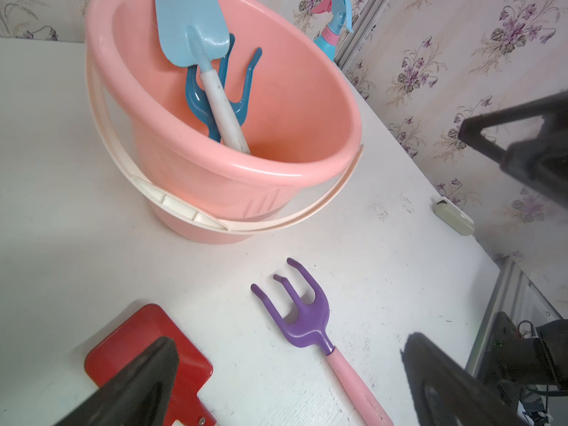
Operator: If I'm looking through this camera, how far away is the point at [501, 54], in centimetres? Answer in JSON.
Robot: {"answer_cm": 53.3}
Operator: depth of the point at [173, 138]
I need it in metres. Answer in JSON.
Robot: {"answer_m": 0.129}
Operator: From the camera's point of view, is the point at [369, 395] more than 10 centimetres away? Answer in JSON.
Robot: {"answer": true}
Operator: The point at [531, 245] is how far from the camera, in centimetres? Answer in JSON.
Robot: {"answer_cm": 59.1}
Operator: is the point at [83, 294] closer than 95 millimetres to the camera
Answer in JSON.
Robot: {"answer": false}
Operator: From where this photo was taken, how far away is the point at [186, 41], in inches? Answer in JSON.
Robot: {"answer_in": 8.5}
